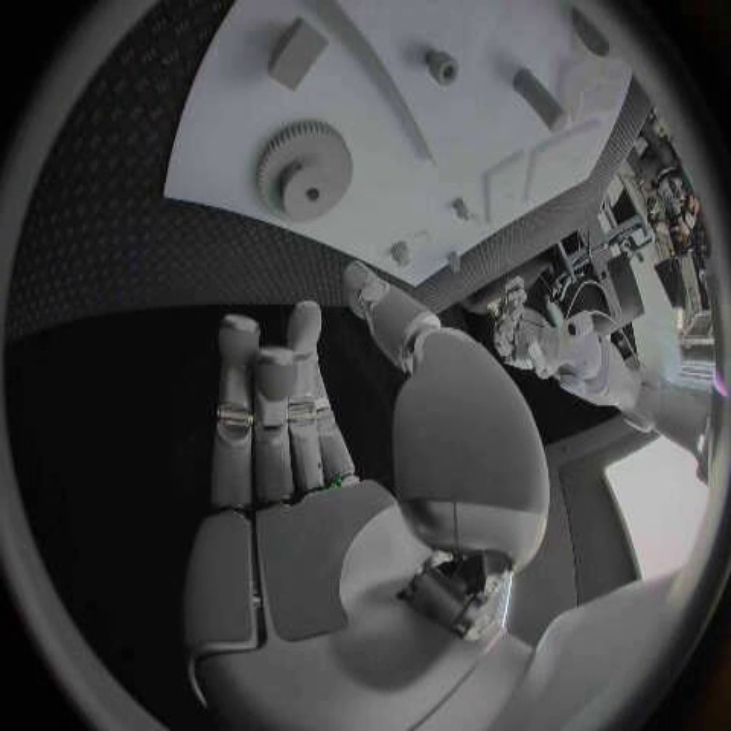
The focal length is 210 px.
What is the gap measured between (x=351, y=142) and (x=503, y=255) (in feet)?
1.594

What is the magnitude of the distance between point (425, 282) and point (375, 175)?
29.9cm

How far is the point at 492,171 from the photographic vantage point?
14.5 centimetres

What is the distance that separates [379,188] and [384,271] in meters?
0.147

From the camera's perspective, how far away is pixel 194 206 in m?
0.091

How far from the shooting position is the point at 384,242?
0.220m

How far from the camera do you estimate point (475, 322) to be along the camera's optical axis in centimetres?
251.8

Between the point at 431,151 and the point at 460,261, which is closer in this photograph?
the point at 431,151

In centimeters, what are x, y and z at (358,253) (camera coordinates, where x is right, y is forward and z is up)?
(-0.1, 22.1, 10.1)

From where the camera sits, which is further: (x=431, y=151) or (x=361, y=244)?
(x=361, y=244)

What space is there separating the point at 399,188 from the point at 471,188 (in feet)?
0.297

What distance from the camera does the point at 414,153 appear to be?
0.119 m

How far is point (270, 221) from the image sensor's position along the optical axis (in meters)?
0.133

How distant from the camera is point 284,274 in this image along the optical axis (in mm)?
204

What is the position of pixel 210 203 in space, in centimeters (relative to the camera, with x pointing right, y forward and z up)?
(-9.3, 9.3, 8.1)

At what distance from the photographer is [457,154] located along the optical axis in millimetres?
125

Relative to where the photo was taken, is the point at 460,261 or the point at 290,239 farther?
the point at 460,261

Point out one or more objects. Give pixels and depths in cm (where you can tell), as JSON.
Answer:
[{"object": "board", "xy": [457, 107]}, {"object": "gear", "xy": [305, 169], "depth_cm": 9.0}]
